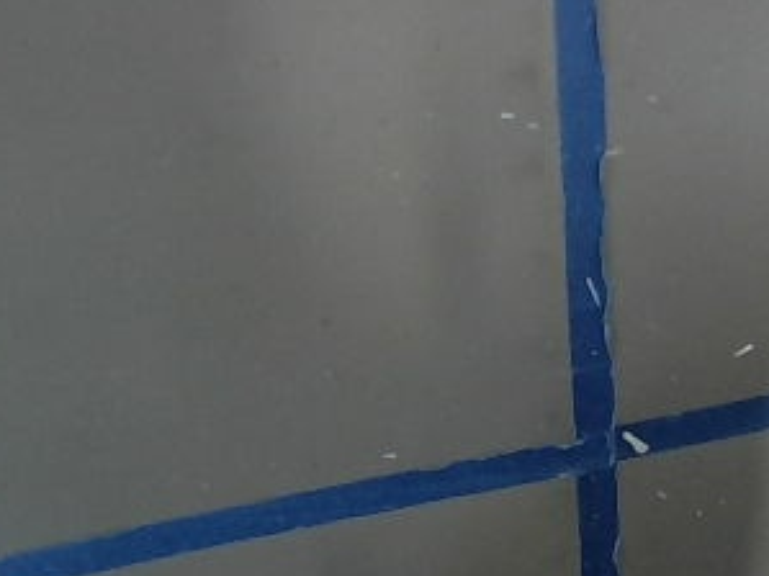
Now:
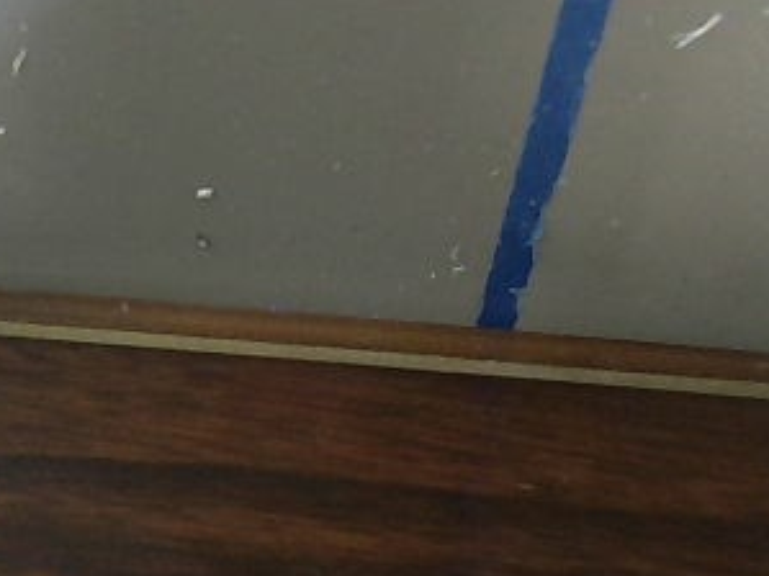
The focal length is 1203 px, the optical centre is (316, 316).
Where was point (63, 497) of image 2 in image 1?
out of view
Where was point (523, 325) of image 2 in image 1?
out of view
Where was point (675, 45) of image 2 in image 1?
out of view
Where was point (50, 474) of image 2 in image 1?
out of view
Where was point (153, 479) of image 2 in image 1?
out of view
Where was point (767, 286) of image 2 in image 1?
out of view
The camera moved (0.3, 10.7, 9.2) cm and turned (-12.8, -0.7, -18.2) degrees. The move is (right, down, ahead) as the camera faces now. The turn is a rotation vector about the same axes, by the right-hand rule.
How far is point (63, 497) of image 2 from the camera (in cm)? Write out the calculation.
Same point in image 1: out of view, so can't triangulate
Depth ≈ 23.5 cm
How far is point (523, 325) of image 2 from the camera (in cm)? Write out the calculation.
Same point in image 1: out of view, so can't triangulate
Depth ≈ 28.5 cm
